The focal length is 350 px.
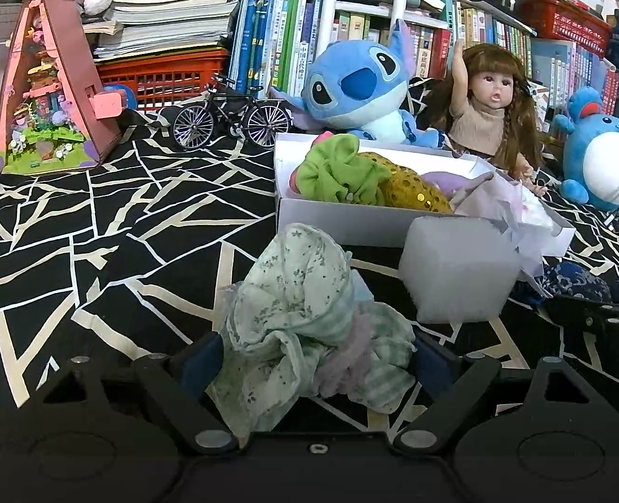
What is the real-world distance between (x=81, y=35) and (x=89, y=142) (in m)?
0.173

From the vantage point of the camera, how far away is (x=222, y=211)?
0.296 metres

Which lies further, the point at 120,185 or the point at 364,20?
the point at 364,20

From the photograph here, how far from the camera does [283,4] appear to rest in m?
0.437

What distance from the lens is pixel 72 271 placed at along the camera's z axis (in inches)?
7.96

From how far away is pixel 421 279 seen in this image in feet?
0.658

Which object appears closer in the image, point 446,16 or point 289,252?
point 289,252

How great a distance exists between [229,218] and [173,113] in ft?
0.902

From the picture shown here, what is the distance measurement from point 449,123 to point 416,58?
0.137 meters

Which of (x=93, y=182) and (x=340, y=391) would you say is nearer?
(x=340, y=391)

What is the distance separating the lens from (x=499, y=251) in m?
0.192

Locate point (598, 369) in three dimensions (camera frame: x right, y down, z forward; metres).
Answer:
(0.194, 0.079, 0.165)

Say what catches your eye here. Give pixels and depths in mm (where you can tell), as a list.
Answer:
- toy bicycle (231, 116): 475 mm
- white box (320, 220)

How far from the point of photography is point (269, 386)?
0.401 feet

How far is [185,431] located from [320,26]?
0.548 meters

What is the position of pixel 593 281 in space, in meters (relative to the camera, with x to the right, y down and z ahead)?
(0.220, 0.023, 0.205)

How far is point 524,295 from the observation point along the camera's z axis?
0.230 m

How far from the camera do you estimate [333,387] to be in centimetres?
13.7
